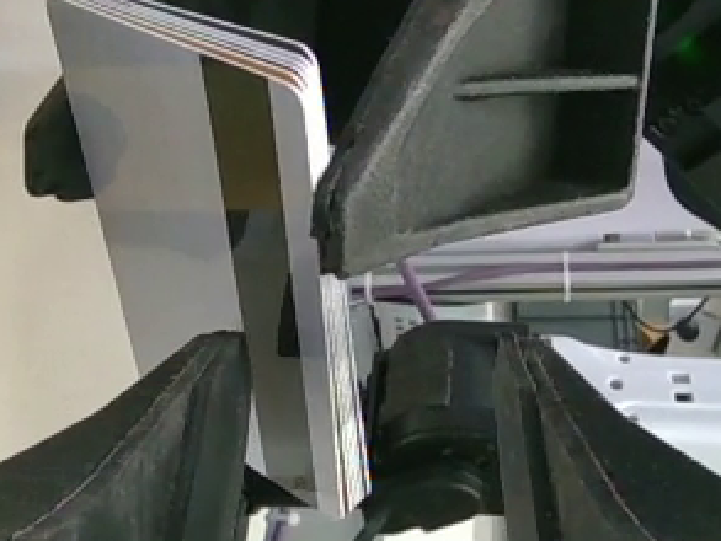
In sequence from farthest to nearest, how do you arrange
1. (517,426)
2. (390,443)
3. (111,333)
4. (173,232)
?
1. (390,443)
2. (111,333)
3. (173,232)
4. (517,426)

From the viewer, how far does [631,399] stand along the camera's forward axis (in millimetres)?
416

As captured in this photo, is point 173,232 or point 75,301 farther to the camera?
point 75,301

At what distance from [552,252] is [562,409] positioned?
2.340ft

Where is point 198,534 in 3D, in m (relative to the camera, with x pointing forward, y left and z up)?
(0.119, 0.020, -0.032)

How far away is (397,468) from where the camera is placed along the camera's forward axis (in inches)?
16.52

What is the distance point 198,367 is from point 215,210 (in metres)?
0.028

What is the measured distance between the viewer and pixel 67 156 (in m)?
0.161

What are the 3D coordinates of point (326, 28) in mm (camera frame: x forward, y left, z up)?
(215, 8, 54)

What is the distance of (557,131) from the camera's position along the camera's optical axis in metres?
0.183

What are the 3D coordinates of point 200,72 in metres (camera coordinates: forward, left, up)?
(0.132, 0.022, 0.027)

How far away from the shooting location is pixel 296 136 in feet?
0.413

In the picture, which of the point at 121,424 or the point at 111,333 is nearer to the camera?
the point at 121,424

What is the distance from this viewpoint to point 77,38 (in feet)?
0.478

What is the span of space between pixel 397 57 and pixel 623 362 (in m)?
0.325

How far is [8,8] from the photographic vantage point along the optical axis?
0.795 ft

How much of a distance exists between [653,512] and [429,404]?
13.54 inches

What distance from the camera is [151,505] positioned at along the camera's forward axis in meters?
0.100

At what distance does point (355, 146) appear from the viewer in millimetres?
133

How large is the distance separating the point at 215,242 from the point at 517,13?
0.208ft

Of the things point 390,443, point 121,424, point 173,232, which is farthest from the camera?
point 390,443

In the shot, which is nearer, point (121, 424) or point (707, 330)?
point (121, 424)
